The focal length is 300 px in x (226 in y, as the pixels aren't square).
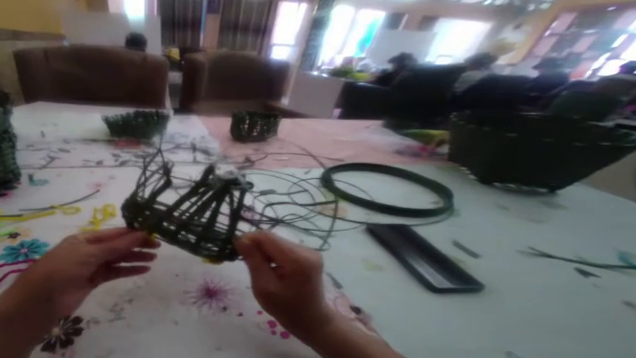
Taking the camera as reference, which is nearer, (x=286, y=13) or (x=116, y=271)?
(x=116, y=271)

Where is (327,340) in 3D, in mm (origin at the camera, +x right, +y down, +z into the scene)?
(7, 176, 260)

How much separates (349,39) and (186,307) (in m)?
6.74

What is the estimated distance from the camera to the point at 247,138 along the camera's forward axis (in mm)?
948

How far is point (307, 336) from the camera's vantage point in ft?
0.85

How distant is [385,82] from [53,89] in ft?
11.33

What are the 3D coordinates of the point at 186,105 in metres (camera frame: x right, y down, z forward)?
(-0.722, -0.567, 1.599)

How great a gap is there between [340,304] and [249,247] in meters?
0.20

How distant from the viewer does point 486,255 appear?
0.61 m

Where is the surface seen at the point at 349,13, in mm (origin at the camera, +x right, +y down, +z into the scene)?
(405, -3634, 5734)

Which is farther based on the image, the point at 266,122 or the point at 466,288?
the point at 266,122

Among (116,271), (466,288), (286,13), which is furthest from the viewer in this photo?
(286,13)

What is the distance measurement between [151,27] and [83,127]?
145.62 inches

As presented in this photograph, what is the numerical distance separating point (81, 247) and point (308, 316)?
0.685ft

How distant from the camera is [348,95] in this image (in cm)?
380.2

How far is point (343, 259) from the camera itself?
0.49 m

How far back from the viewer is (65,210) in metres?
0.39

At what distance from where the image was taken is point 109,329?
9.66 inches

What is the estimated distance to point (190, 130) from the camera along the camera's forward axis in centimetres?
94.5

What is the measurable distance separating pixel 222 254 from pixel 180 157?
0.54 metres

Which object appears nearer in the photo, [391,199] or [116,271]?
[116,271]

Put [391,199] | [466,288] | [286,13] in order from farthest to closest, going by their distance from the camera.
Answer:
[286,13]
[391,199]
[466,288]

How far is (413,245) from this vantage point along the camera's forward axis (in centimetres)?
58.0
